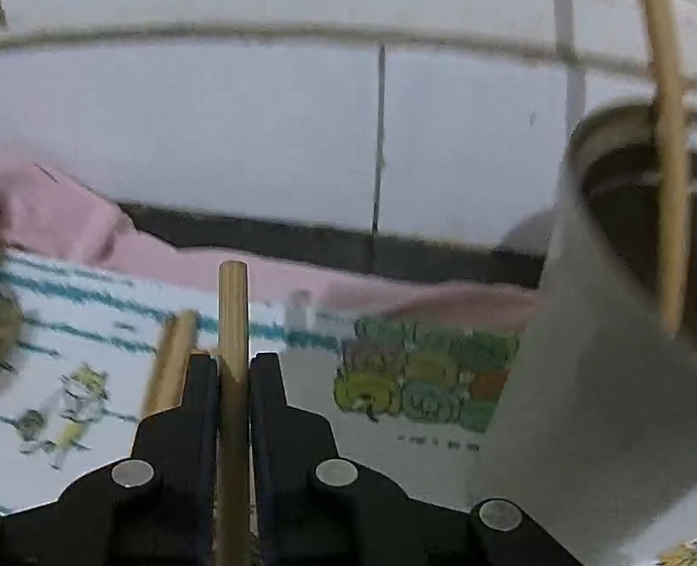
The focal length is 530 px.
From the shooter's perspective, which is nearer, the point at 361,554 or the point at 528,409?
the point at 361,554

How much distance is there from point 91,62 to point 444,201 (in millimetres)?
174

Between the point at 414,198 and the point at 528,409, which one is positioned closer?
the point at 528,409

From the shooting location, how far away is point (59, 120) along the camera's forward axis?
0.230m

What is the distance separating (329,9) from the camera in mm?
191

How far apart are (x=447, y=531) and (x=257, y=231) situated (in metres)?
0.194

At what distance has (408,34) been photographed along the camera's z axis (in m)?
0.193

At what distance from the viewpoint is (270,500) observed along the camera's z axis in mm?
77

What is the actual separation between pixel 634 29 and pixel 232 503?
21.8 centimetres

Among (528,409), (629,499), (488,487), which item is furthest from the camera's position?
(488,487)

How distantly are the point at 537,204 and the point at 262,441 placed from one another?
18.0 centimetres

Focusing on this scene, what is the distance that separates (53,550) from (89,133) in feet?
0.747

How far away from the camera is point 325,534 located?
75mm

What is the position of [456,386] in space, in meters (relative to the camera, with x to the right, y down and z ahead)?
(0.041, 0.038, 0.190)

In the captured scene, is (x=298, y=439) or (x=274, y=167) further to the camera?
(x=274, y=167)

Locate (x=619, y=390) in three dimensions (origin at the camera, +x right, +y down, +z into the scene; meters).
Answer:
(0.044, 0.018, 0.076)

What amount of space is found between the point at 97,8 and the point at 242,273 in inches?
6.25

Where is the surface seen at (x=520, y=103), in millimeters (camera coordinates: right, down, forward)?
(72, -69, 196)

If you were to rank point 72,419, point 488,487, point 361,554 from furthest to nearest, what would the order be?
point 72,419
point 488,487
point 361,554

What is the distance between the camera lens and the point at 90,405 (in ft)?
0.583

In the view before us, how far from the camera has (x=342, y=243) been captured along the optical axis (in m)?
0.248

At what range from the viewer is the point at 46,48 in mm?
202

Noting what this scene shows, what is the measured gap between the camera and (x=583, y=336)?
0.083 metres
